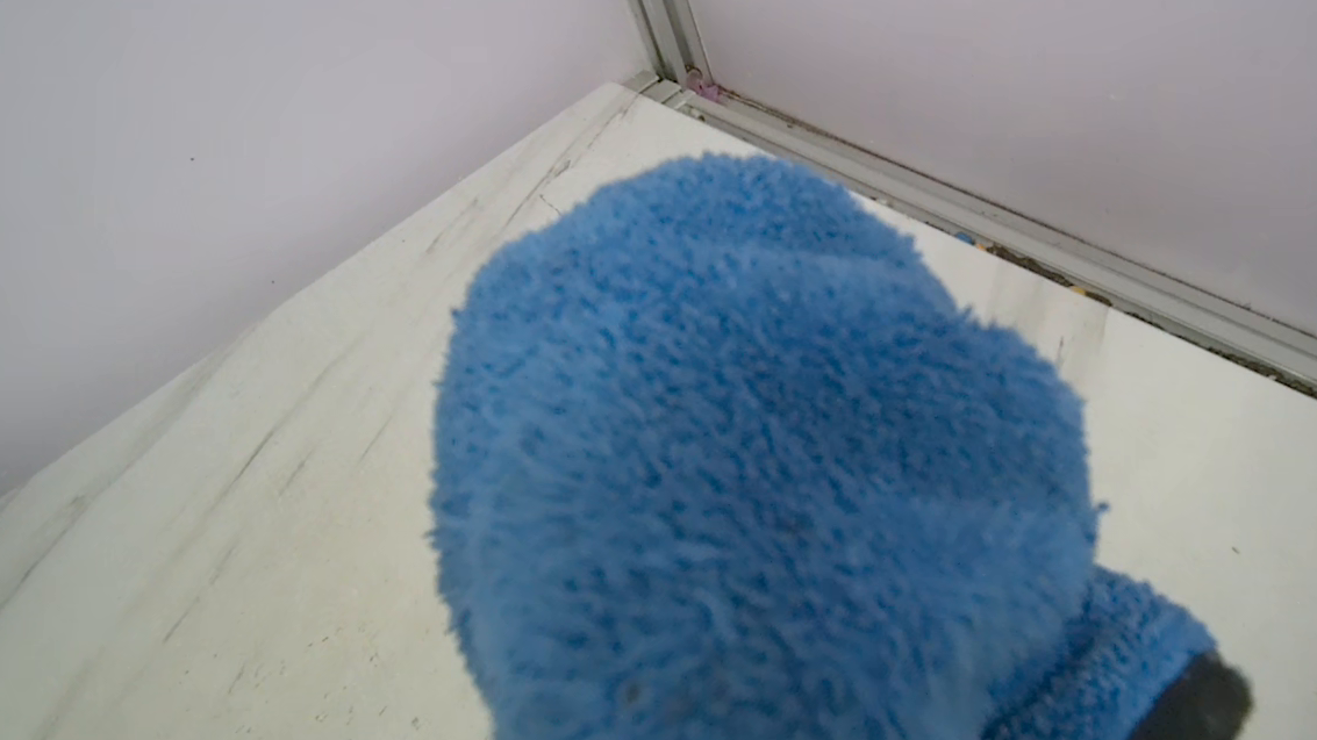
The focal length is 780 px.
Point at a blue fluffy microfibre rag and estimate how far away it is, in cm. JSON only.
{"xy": [759, 536], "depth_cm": 6.6}
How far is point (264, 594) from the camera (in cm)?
34.2
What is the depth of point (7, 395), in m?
0.436
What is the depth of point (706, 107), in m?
0.543
